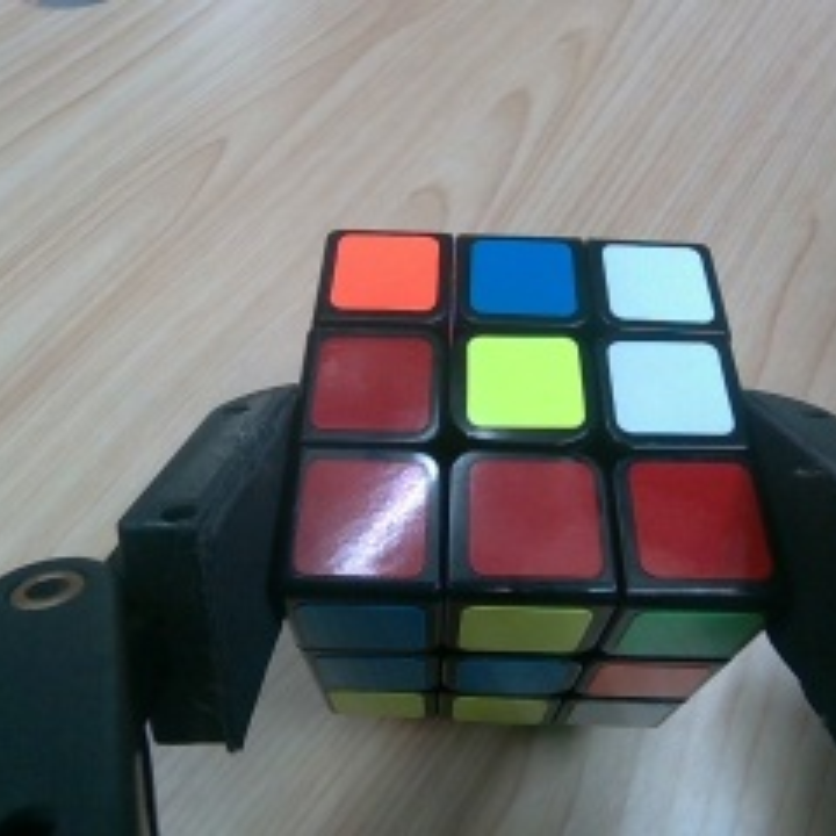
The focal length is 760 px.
Does the multicoloured plastic puzzle cube at 524,416 fit in 3 inches of space side to side? Yes
